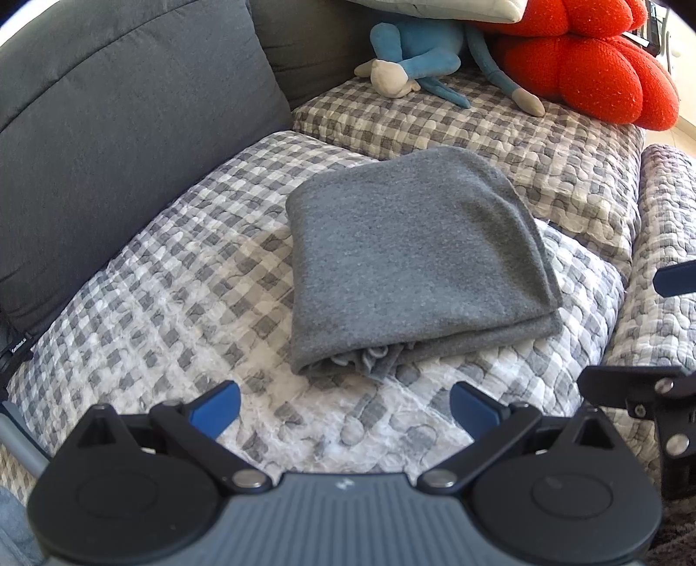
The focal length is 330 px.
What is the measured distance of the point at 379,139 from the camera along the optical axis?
42.8 cm

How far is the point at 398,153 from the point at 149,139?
13.37 inches

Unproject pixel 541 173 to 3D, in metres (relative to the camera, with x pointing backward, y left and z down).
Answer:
(-0.301, -0.228, -0.154)

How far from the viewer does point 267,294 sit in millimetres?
277

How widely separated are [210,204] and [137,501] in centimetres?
39.0

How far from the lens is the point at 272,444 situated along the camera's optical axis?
0.203 m

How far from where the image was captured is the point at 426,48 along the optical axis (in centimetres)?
38.9

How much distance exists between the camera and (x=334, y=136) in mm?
473

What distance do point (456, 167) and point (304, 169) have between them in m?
0.199

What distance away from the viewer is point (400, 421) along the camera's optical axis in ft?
0.647

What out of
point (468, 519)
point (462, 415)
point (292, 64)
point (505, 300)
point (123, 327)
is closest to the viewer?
point (468, 519)

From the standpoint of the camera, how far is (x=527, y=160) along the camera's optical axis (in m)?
0.313

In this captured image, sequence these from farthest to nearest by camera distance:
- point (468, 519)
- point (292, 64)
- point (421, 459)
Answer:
point (292, 64) → point (421, 459) → point (468, 519)

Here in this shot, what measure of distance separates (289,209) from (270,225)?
5.6cm

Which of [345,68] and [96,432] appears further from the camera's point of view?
[345,68]

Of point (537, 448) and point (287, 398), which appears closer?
point (537, 448)

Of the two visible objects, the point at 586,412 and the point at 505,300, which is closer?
the point at 586,412

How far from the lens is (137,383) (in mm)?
257

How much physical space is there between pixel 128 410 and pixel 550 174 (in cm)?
50.5

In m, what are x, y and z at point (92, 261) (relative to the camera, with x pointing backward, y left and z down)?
(-0.342, 0.341, -0.062)

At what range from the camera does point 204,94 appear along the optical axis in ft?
1.132

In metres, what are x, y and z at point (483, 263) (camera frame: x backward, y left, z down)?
(-0.213, -0.099, -0.031)

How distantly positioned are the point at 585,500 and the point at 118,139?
49.0cm
